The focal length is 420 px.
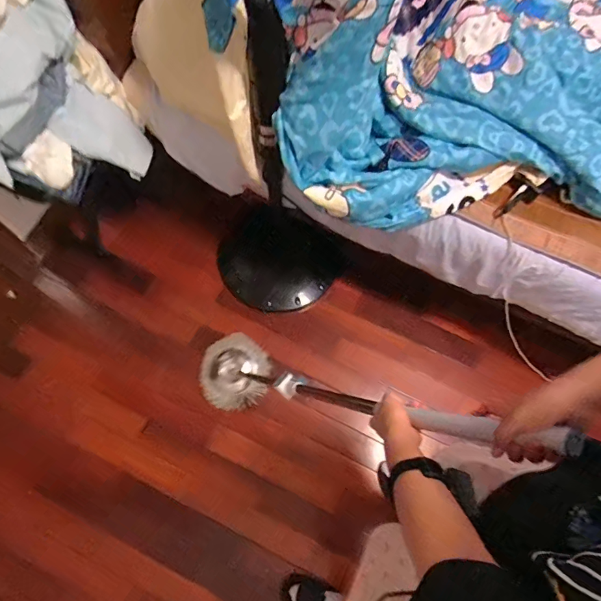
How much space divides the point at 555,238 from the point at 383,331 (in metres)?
0.624

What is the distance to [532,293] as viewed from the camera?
111.3 cm

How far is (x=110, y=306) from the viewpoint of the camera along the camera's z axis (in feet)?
5.229

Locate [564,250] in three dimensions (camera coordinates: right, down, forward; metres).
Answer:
(0.640, -0.109, 1.069)

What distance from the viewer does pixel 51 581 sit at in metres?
1.231

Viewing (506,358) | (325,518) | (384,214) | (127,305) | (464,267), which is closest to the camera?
(384,214)

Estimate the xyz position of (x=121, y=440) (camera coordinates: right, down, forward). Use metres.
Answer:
(-0.636, 0.505, 1.400)

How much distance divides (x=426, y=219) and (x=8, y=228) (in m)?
1.356

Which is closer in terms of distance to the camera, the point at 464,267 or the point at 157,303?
the point at 464,267

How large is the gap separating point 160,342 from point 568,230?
138.1 cm

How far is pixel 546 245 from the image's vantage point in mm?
1079

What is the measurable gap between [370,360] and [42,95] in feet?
3.982

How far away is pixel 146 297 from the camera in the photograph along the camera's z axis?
5.330 feet

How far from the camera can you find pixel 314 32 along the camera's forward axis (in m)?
0.853

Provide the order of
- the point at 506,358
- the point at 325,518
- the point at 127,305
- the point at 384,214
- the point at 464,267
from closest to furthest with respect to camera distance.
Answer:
the point at 384,214, the point at 464,267, the point at 325,518, the point at 506,358, the point at 127,305

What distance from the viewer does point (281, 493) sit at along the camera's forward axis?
1.289 meters

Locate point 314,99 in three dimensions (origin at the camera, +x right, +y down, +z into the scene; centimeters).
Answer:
(2.6, -39.0, 90.5)

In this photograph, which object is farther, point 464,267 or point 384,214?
point 464,267

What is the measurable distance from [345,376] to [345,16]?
1.034 metres

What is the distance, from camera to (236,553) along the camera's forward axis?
1.365 m

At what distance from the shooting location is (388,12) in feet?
2.532

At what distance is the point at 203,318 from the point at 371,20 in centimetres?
116.2

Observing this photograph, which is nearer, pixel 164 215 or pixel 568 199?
pixel 568 199
